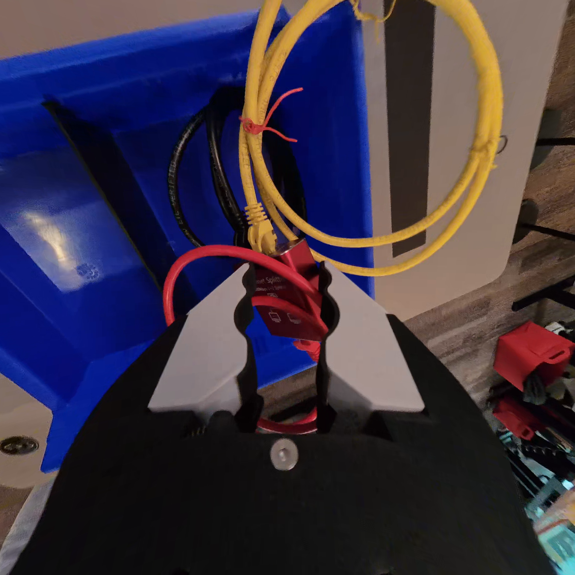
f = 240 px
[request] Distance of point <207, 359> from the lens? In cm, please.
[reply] 7.4 centimetres
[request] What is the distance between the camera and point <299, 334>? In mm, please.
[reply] 151 millimetres
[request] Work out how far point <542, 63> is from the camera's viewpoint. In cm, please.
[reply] 24.3 centimetres
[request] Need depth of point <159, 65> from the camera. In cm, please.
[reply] 11.2 centimetres
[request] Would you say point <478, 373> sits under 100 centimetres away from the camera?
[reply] nope
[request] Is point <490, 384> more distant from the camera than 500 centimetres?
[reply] nope
